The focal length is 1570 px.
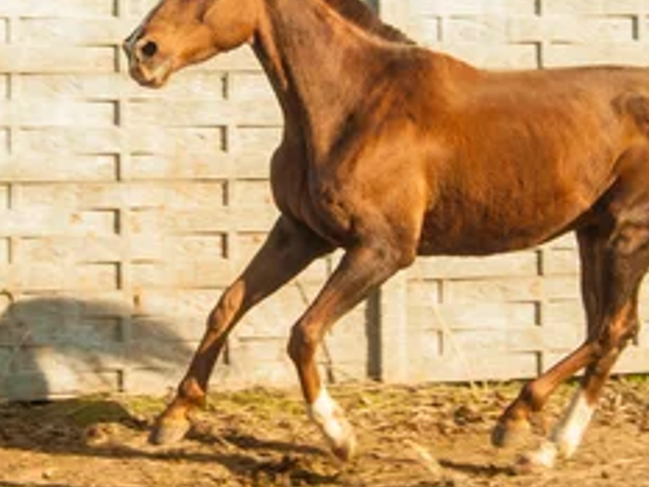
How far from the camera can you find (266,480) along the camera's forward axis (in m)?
6.62

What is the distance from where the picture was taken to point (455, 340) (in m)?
8.35

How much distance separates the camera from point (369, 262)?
21.0 feet

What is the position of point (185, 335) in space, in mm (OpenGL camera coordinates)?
(-708, -465, -8010)

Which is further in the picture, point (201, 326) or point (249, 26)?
point (201, 326)

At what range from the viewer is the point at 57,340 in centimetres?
789

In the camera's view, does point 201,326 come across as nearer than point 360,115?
No

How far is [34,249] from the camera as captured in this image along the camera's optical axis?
7.81 meters

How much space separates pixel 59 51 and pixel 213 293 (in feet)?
4.73

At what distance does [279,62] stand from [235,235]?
5.25ft

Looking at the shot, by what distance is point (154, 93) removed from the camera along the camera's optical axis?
25.8ft

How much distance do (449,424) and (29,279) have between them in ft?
7.20

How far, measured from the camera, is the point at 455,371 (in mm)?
8363

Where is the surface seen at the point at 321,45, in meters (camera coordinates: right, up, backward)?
(-0.01, 0.84, -6.63)

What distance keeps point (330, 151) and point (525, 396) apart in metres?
1.36

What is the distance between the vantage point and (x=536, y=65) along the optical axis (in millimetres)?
8296

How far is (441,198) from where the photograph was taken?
6689 mm

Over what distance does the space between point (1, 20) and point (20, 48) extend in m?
0.17

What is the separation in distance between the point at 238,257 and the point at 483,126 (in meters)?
1.82

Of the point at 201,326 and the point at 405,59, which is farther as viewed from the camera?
the point at 201,326

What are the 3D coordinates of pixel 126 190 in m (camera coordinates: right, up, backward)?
(-0.99, 0.27, -7.87)
